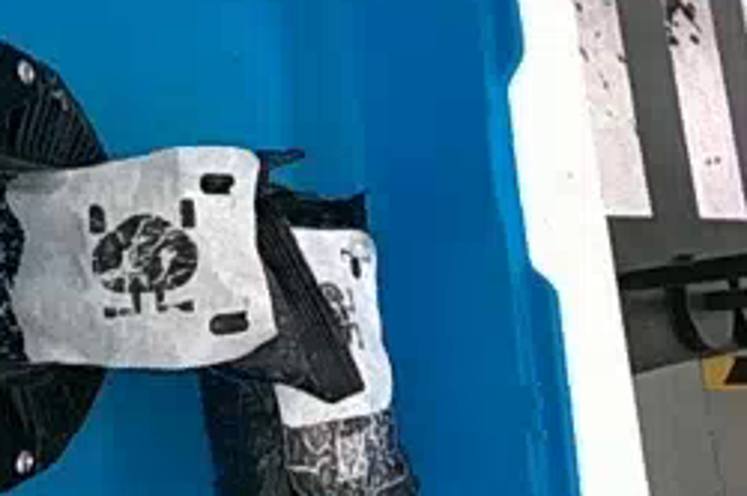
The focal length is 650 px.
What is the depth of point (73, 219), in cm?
15.6
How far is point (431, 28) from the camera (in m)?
0.26
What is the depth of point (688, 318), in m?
1.96
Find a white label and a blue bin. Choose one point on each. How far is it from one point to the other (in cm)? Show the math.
White label: pixel (180, 291), depth ≈ 15.0 cm
Blue bin: pixel (306, 28), depth ≈ 28.0 cm
Offset across the image ≈ 11.2 cm
Depth offset = 28.0 - 15.0 = 13.0 cm
Total distance = √(offset across the image² + depth offset²) = √(11.2² + 13.0²) = 17.2 cm
